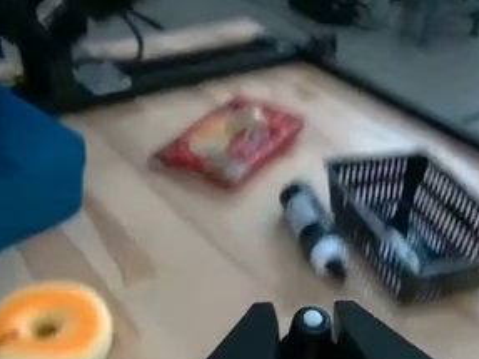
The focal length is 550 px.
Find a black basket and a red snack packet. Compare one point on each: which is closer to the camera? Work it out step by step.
Black basket: pixel (428, 234), depth ≈ 50.4 cm
Red snack packet: pixel (246, 132), depth ≈ 58.9 cm
Depths: 50.4 < 58.9
Closer: black basket
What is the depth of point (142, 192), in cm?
51.5
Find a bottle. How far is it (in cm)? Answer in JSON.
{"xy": [309, 221], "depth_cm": 45.2}
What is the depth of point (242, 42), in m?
0.797
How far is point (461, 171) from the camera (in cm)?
60.3
